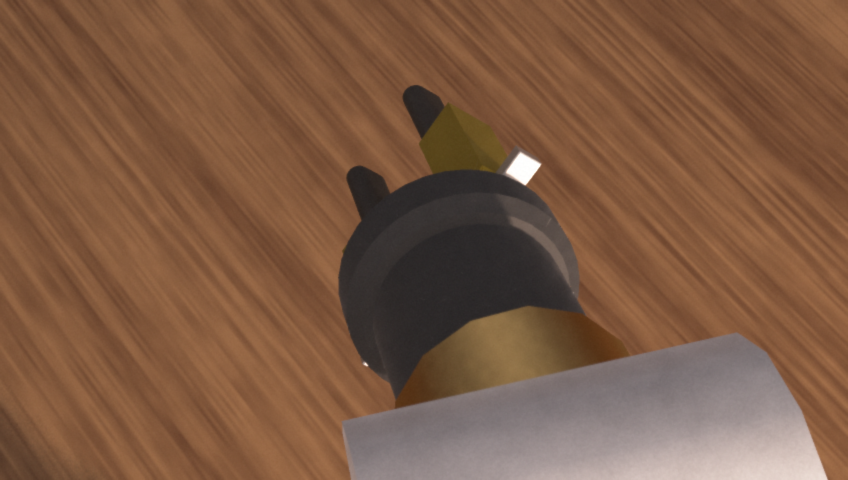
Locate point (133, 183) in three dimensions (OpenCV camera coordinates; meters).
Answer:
(-0.177, -0.034, 0.941)

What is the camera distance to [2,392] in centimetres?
87.6

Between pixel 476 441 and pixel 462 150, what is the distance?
197 millimetres

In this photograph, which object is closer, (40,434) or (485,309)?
(485,309)

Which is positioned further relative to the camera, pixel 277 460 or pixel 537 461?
pixel 277 460

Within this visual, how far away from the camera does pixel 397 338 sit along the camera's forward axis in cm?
50.1

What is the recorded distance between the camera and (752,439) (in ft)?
1.275

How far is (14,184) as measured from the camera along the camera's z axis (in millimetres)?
942

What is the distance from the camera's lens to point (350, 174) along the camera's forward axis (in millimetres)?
656

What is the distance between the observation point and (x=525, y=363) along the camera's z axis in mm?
442

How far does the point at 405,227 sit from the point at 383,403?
0.360 metres

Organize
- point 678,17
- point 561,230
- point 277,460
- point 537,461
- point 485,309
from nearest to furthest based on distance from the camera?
point 537,461
point 485,309
point 561,230
point 277,460
point 678,17

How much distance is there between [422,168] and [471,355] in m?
0.497

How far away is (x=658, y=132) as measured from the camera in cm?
95.3

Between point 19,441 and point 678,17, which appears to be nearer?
point 19,441

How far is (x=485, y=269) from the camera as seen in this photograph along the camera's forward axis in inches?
19.56

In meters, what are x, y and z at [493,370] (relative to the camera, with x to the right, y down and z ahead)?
(0.020, 0.037, 0.442)

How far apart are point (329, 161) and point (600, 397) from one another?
0.559 m

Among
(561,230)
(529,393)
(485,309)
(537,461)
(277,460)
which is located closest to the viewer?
(537,461)

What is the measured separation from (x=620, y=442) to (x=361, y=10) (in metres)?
0.649

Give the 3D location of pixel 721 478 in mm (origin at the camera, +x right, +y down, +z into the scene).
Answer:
(74, 59, 384)

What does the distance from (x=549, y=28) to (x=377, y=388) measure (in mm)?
271

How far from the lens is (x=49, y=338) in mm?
892
